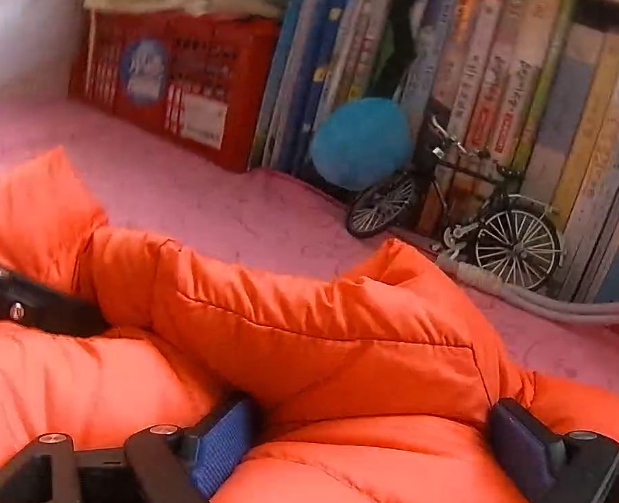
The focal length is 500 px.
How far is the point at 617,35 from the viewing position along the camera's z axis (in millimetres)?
278

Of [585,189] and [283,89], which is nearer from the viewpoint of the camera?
[585,189]

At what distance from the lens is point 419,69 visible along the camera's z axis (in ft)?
1.18

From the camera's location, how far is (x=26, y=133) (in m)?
0.41

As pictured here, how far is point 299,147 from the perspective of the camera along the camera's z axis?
16.40 inches

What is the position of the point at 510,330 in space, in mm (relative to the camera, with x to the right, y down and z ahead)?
(119, 46, 286)

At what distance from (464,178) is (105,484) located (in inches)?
13.15

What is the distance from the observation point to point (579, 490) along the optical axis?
2.52 inches

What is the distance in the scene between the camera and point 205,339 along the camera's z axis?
116 millimetres

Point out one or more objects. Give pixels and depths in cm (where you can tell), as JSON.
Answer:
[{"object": "jacket", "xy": [336, 328]}, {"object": "pink cloth", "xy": [200, 185], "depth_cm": 37.8}]

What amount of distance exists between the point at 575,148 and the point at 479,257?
10.5cm

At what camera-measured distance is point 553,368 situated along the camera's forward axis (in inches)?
10.22

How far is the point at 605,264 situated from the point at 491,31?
0.605 ft

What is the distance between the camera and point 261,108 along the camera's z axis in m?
0.43

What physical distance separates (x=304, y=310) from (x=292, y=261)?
0.630 feet

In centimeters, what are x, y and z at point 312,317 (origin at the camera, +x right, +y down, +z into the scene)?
(0.1, 1.5, 11.4)

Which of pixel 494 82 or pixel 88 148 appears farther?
pixel 88 148

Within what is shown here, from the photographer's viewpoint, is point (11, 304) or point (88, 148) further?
point (88, 148)
